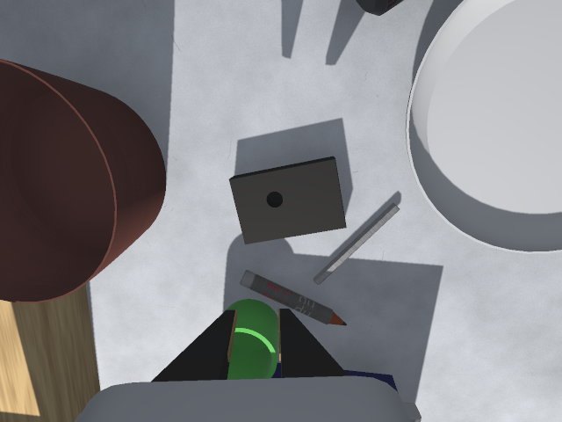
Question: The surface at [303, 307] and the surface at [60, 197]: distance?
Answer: 205 millimetres

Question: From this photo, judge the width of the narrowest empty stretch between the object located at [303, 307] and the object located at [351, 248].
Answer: 14 millimetres

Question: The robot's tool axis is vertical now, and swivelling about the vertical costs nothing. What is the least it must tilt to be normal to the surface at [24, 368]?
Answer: 0 degrees

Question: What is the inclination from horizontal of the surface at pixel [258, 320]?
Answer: 89 degrees

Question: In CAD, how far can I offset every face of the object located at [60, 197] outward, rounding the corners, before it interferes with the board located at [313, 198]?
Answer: 49 millimetres

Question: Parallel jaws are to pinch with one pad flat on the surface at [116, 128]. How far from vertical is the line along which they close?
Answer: 85 degrees

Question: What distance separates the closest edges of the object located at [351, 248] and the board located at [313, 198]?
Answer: 14 millimetres

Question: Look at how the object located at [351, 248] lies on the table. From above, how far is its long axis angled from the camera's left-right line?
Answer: 48 degrees

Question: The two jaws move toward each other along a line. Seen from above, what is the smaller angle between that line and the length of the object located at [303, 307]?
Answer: 26 degrees

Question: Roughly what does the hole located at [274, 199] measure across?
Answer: 11 millimetres

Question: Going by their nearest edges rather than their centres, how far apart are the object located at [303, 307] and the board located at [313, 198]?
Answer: 25 millimetres

